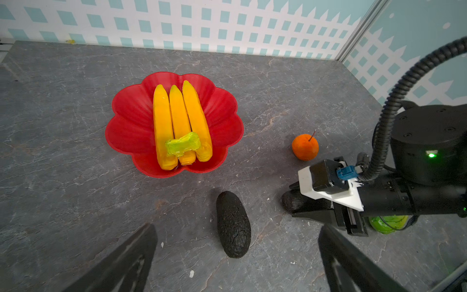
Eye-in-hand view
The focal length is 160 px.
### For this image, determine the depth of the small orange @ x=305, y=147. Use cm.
37.4

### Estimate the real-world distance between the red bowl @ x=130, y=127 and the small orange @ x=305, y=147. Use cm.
36.9

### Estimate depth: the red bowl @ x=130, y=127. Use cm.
31.2

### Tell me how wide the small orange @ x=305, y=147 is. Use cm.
5.8

